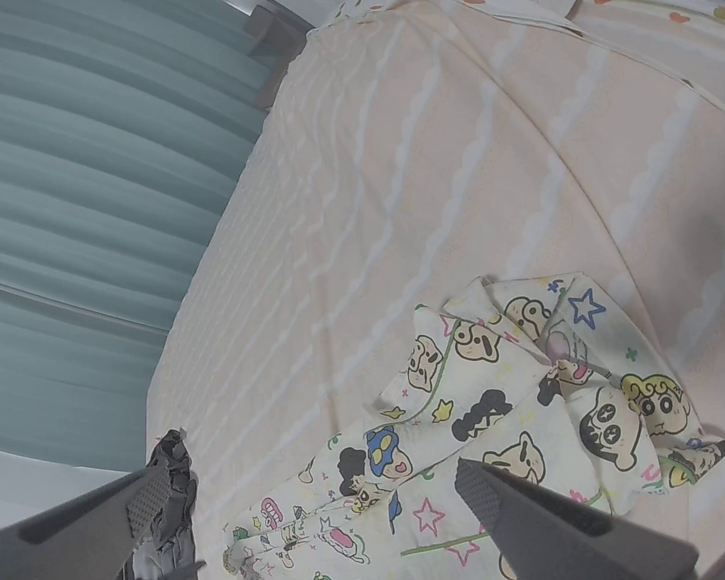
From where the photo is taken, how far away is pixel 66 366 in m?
1.287

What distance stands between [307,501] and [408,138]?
0.426 metres

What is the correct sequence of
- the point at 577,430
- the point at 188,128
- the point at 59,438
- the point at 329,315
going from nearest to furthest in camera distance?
the point at 577,430 < the point at 329,315 < the point at 188,128 < the point at 59,438

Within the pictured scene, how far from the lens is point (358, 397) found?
1.073 ft

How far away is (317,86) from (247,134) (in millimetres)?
1079

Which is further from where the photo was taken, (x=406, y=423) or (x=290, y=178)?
(x=290, y=178)

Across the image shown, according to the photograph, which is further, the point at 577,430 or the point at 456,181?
the point at 456,181

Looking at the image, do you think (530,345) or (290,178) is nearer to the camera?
(530,345)

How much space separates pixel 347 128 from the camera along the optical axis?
1.246 ft

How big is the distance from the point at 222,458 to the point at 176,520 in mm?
255

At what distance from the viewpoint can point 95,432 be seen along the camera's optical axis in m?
1.559

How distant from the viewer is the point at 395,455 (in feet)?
0.739

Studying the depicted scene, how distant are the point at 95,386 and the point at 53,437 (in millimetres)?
700

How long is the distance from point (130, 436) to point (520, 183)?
105.26 inches

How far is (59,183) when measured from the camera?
94.6cm

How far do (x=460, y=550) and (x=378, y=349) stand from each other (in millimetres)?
203

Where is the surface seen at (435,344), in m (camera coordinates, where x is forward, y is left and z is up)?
(0.252, -0.061, -0.044)

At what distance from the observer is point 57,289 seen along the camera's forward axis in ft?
3.648

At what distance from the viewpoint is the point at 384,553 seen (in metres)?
0.221

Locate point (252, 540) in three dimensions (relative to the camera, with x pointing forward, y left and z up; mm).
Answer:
(328, 142, -351)

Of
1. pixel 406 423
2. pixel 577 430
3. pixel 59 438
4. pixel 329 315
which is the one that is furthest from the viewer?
pixel 59 438

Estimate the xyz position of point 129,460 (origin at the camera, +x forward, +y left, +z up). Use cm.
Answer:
(181.7, 187.5, -139.7)

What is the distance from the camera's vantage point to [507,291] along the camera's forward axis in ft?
0.756
